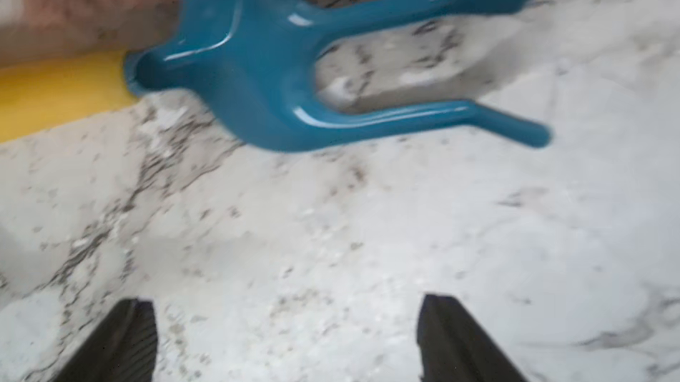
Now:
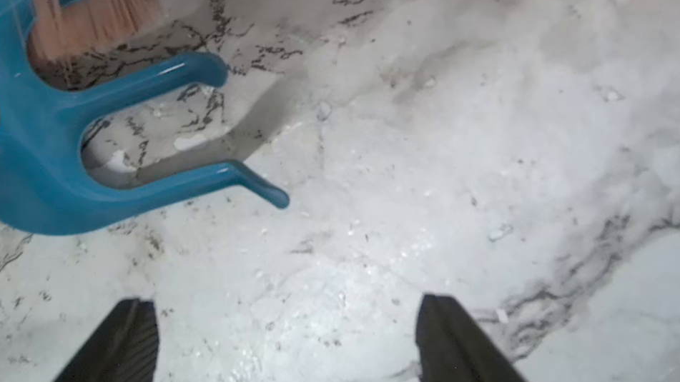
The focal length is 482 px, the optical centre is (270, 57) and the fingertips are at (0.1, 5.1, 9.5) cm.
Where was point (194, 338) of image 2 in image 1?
[378, 276]
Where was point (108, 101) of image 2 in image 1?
[355, 23]
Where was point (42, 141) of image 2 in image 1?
[278, 53]
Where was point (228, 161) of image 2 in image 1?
[462, 100]
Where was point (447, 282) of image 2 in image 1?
[657, 257]
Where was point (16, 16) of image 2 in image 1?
out of view
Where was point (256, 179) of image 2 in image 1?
[506, 116]
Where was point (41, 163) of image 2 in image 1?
[279, 73]
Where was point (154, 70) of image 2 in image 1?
out of view
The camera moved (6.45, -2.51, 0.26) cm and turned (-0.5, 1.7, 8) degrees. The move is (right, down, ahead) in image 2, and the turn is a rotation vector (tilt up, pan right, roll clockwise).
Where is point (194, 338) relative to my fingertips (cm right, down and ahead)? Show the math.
Match in image 1: (378, 276)
Lens distortion: small
With the camera's turn undone = (378, 276) rotated by (0.5, -1.7, -8) degrees = (391, 253)
Shift in x = 391 - 194 = 197 px
Pixels from centre = 391 - 270 = 121 px
Depth = (focal length * move right - pixels from centre * move ahead) / shift = (482 * 6.45 - 121 * 0.26) / 197 = (3108.9 - 31.46) / 197 = 3077.44 / 197 = 15.6 cm
Right of the camera ~ -2.5 cm
Down from the camera ~ 8.5 cm
From the fingertips = (right, down, depth) - fingertips = (-2.5, 8.5, 15.6) - (0.1, 5.1, 9.5) = (-2.6, 3.4, 6.1) cm
Between the fingers? no
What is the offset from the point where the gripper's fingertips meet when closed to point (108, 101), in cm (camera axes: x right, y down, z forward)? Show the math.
Match in image 1: (355, 23)
Lens distortion: small
With the camera's turn undone = (355, 23) rotated by (0.5, -1.7, -8) degrees = (335, 8)
Shift in x = 335 - 108 = 227 px
Pixels from centre = 335 - 270 = 65 px
Depth = (focal length * move right - pixels from centre * move ahead) / shift = (482 * 6.45 - 65 * 0.26) / 227 = (3108.9 - 16.9) / 227 = 3092 / 227 = 13.6 cm
Right of the camera = (x - centre x) * depth / focal length = (108 - 270) * 13.6 / 482 = -4.6 cm
Down from the camera = (y - centre y) * depth / focal length = (101 - 57) * 13.6 / 482 = 1.2 cm
From the fingertips = (right, down, depth) - fingertips = (-4.6, 1.2, 13.6) - (0.1, 5.1, 9.5) = (-4.7, -3.9, 4.1) cm
Between the fingers? no
